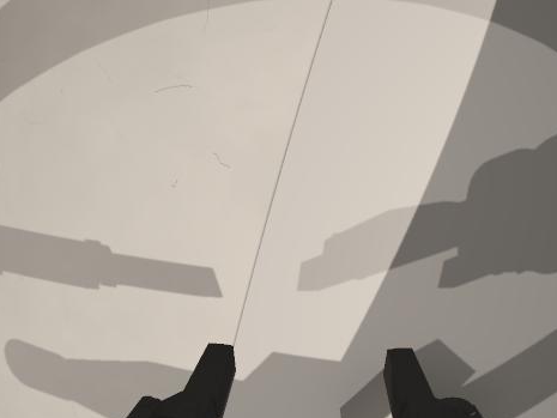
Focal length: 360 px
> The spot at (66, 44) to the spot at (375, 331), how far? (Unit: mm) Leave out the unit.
257
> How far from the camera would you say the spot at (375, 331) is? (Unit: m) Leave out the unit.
0.191
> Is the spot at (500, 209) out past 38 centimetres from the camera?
no
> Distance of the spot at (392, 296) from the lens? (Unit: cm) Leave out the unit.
18.9
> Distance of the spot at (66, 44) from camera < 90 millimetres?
no
